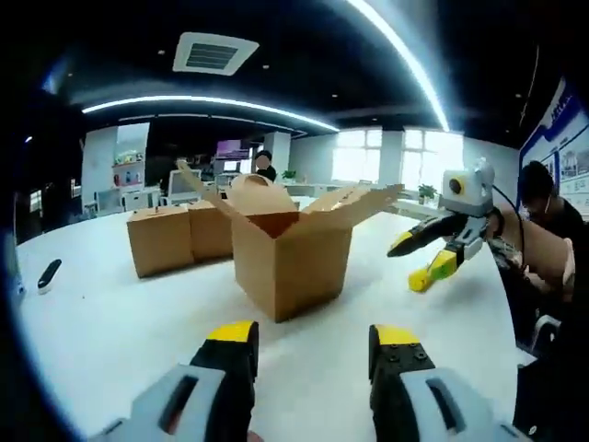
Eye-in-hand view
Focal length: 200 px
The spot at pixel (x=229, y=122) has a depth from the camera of 4.59 metres.
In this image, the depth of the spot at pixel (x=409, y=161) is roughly 4.06 metres.
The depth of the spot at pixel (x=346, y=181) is 5.32 metres.
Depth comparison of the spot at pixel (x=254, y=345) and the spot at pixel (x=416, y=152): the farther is the spot at pixel (x=416, y=152).
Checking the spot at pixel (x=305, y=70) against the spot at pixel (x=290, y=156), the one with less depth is the spot at pixel (x=305, y=70).
